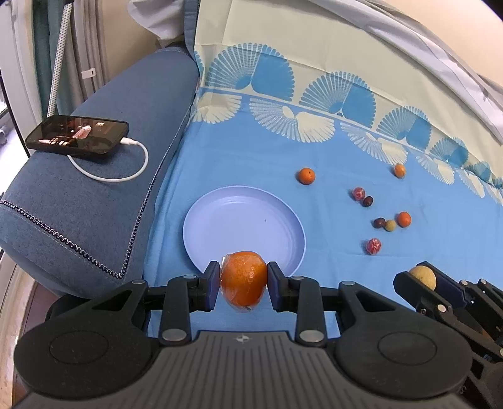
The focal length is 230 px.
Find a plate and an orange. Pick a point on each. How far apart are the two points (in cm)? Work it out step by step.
Plate: pixel (231, 219), depth ≈ 41.5 cm
Orange: pixel (243, 274), depth ≈ 14.0 cm
Gap across the image ≈ 3.2 cm
Depth gap = 41.5 − 14.0 = 27.5 cm
Total distance = √(gap across the image² + depth gap²) = √(3.2² + 27.5²) = 27.7 cm
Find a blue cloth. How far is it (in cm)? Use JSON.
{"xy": [338, 227], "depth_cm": 45.0}
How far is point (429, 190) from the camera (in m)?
0.587
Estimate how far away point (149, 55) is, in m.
0.541
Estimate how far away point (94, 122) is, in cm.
27.6
